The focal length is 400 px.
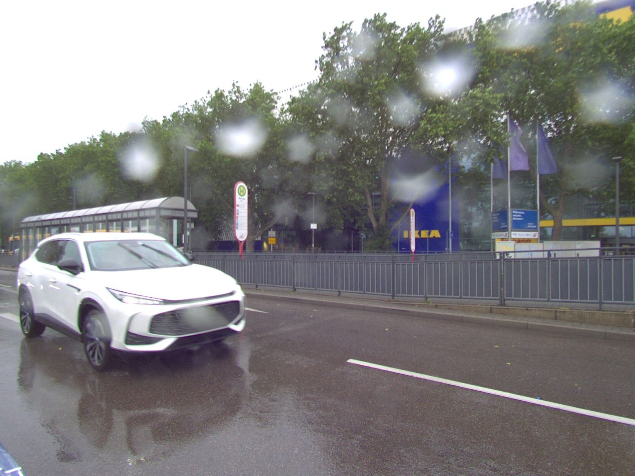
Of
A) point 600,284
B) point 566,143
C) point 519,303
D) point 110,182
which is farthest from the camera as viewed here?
point 110,182

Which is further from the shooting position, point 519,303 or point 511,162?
point 511,162

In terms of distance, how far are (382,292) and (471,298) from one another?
182 cm

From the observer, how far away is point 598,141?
2885 centimetres

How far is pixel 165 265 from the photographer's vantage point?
20.2 feet

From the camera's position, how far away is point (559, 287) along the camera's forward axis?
681 centimetres

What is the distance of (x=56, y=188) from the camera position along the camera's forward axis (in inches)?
2373

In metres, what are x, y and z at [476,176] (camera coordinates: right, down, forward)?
(14.13, -5.33, 36.55)

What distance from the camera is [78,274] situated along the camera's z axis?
5.10 m

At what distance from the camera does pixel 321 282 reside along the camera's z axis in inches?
384

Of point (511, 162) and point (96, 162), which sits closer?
point (511, 162)

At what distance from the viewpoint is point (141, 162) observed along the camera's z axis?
4255 centimetres

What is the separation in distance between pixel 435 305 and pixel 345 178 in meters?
30.6

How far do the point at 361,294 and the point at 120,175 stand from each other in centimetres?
5086

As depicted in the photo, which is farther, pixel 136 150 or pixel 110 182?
pixel 110 182

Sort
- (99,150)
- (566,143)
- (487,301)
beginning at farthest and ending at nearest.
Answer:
1. (99,150)
2. (566,143)
3. (487,301)

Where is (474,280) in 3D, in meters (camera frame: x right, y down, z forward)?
(2.93, 0.78, 7.66)

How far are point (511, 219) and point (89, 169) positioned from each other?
173ft

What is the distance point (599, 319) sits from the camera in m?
6.36

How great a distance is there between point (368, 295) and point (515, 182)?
102 feet

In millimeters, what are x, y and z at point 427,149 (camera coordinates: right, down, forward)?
(7517, -5920, 27940)

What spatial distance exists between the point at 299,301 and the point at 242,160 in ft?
113

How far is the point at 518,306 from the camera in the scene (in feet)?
23.2
